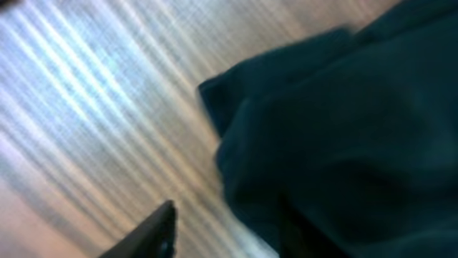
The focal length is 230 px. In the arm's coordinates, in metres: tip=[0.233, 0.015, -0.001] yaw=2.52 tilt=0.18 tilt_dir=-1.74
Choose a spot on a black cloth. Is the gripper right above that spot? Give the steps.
Black cloth: at (331, 110)
Where the gripper would land: (229, 197)
Error right in the picture ~ 0.039 m
Error up in the picture ~ 0.042 m
Picture right, in the arm's axes = (cos(yaw), sin(yaw)) = (cos(2.52), sin(2.52)) = (-0.813, 0.582)
Picture up, in the arm's axes = (-sin(yaw), cos(yaw)) = (-0.582, -0.813)
Move = error right * picture right + error up * picture up = 0.039 * (-0.813, 0.582) + 0.042 * (-0.582, -0.813) = (-0.056, -0.011) m
Target = tip + move = (0.233, 0.015) + (-0.056, -0.011) = (0.177, 0.004) m
Length of the move = sqrt((-0.056)**2 + (-0.011)**2) = 0.057 m
Lined up (within 0.02 m)? 0.057 >= 0.02, so no
